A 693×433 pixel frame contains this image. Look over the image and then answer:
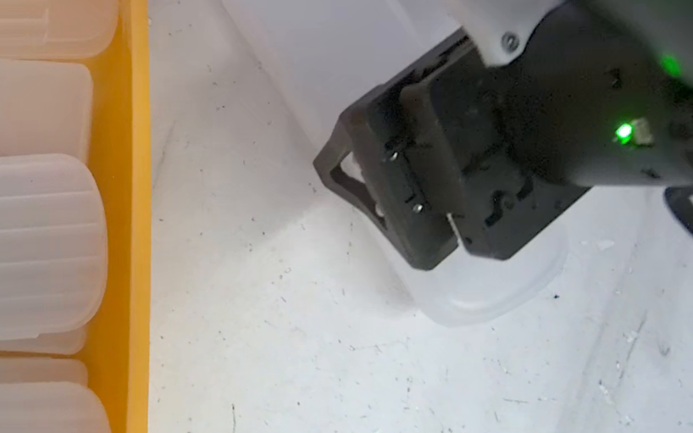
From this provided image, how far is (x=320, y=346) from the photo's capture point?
30.0cm

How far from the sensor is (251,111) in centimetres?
32.5

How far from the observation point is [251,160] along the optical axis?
0.32 metres

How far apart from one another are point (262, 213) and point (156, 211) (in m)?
0.06

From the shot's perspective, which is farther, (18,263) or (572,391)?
(572,391)

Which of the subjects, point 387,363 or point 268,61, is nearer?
point 387,363

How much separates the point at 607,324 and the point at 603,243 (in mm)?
41

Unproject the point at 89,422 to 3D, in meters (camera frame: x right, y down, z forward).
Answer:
(-0.105, 0.081, 0.218)

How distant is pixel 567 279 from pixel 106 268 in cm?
24.6

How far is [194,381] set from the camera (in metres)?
0.28

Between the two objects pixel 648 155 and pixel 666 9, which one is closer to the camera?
pixel 666 9

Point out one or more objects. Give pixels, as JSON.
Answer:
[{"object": "yellow bin", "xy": [139, 75]}]

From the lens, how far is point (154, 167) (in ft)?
0.98

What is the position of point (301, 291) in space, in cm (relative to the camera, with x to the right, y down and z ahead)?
(-2.6, 3.7, 30.5)

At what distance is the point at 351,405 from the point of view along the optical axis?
29.7 centimetres

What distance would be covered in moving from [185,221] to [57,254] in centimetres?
7.8

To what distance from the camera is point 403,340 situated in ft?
1.03

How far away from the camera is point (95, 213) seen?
24.0 centimetres
